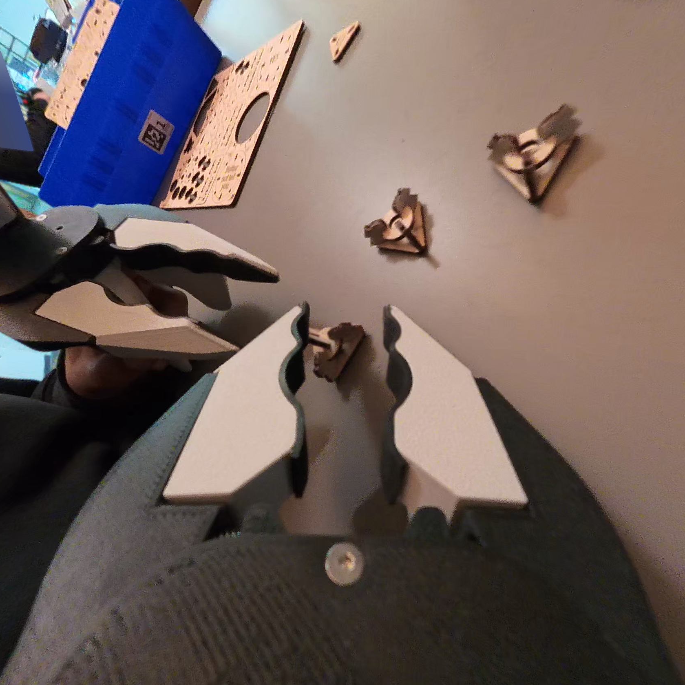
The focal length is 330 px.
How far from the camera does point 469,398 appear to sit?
8.5 cm

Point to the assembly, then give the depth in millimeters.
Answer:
[338,348], 161 millimeters

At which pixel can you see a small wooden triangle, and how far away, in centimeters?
(344, 40), 24.2 centimeters

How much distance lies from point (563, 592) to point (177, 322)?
154mm

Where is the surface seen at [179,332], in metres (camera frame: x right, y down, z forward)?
(-0.074, -0.005, 0.149)

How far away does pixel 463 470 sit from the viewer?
0.223 feet

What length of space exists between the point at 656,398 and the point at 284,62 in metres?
0.368

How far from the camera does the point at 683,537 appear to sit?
84 mm

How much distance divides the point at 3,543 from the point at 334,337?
0.667ft

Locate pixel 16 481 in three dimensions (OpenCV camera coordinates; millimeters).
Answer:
(-194, 83, 200)

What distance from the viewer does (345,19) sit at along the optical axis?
255mm

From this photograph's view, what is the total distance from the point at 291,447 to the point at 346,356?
9.2 cm

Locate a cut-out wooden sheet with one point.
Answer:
(236,115)

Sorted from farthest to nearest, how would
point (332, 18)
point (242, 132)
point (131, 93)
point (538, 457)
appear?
point (131, 93) > point (242, 132) > point (332, 18) > point (538, 457)

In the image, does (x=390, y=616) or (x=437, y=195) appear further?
(x=437, y=195)

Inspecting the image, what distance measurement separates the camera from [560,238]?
0.120 metres

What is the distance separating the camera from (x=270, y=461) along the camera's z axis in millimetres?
69

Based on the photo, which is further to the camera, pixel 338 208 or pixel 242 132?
pixel 242 132

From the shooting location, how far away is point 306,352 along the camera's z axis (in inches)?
7.42

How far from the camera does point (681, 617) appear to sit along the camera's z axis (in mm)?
81
